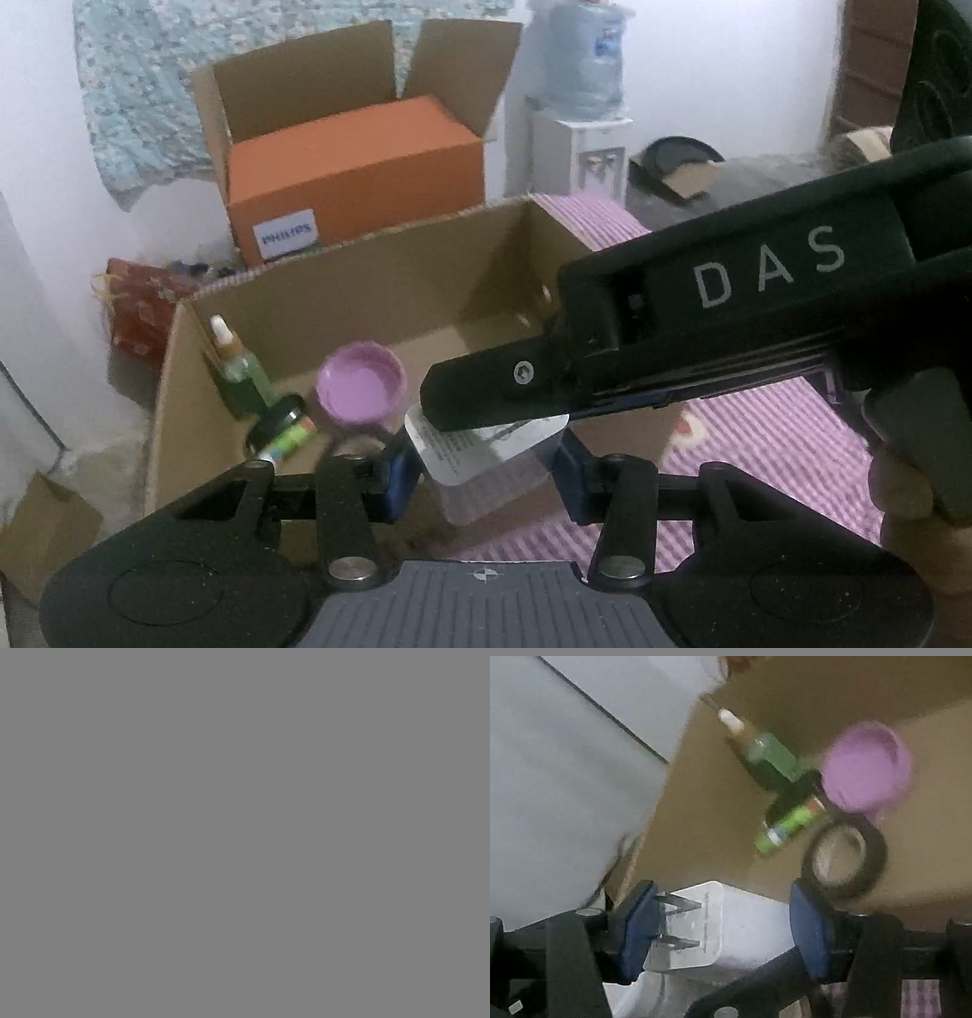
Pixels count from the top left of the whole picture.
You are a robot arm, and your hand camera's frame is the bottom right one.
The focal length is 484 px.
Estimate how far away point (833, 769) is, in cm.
37.1
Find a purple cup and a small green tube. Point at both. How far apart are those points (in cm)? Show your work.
Purple cup: at (868, 771), depth ≈ 35.9 cm
Small green tube: at (787, 830), depth ≈ 38.6 cm
Difference in the image plane ≈ 7.6 cm
Depth difference = 38.6 − 35.9 = 2.7 cm
Straight-line distance = √(difference in the image plane² + depth difference²) = √(7.6² + 2.7²) = 8.1 cm
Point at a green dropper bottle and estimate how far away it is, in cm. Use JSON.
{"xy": [767, 756], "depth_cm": 40.5}
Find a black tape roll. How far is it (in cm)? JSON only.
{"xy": [845, 859], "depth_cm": 34.0}
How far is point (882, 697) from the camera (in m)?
0.36
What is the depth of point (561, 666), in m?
1.20
